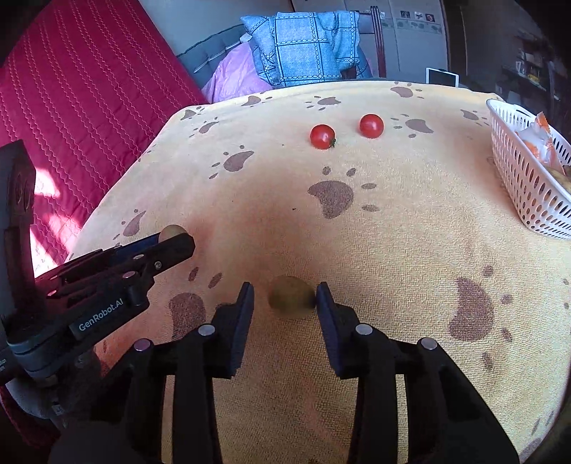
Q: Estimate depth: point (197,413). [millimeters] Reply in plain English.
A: The depth is 41 millimetres.
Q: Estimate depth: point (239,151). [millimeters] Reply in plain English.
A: The depth is 279 millimetres.
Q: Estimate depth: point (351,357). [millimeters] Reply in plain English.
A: The depth is 68 millimetres.
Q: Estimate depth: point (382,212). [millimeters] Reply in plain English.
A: The depth is 163 millimetres.
